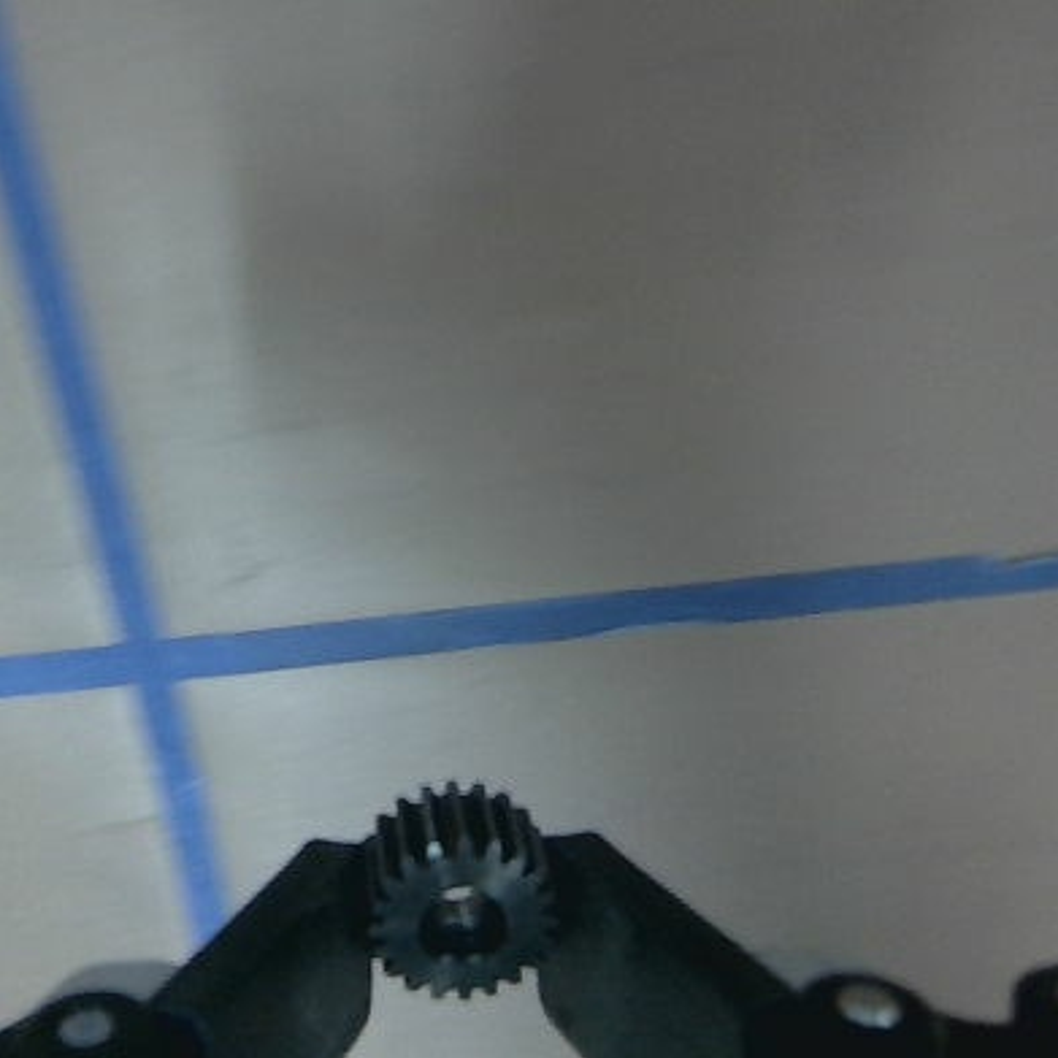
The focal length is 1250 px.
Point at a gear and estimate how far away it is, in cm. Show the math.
Location: (431, 864)
Edges: (461, 791), (461, 994)
Size in the image = 994 − 791 = 203 px
Actual size ≈ 2.2 cm
Distance = focal length × actual size / size in the image = 1250 × 2.2 / 203 = 13.5 cm
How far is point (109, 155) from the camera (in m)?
0.235
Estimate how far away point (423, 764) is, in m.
0.279
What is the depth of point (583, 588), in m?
0.264
